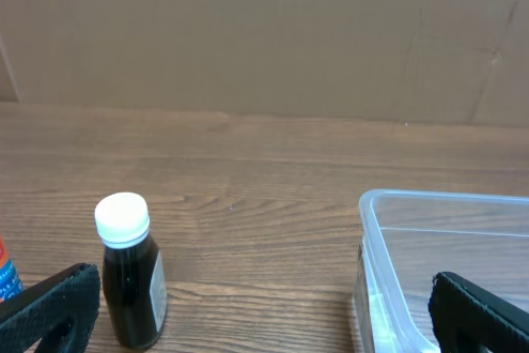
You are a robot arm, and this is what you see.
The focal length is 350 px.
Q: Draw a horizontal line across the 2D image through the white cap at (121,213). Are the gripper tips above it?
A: no
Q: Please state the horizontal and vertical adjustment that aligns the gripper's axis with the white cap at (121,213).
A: left: 0.085 m, down: 0.046 m
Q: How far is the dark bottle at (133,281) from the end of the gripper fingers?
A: ~0.147 m
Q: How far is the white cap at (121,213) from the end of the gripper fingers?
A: ~0.139 m
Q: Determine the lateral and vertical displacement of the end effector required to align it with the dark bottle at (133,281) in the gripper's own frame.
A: left: 0.080 m, down: 0.087 m
